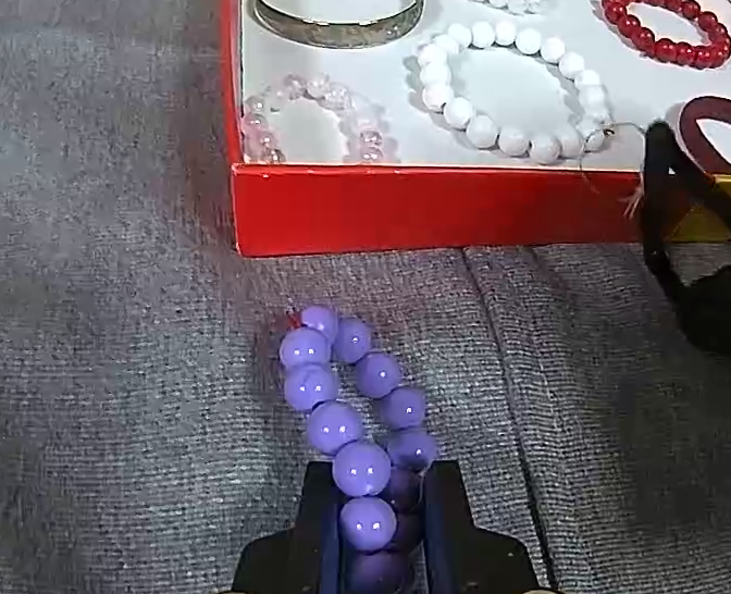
the spot at (x=481, y=211) depth (from camera):
6.3in.
far object the spot at (x=607, y=457) vs the spot at (x=599, y=84):
The spot at (x=599, y=84).
the spot at (x=67, y=73) z distance from camera:
7.7in.
the spot at (x=186, y=31) depth value:
8.6in.
the spot at (x=128, y=3) camera range:
8.8in.
the spot at (x=258, y=495) z distance from camera:
5.0in.
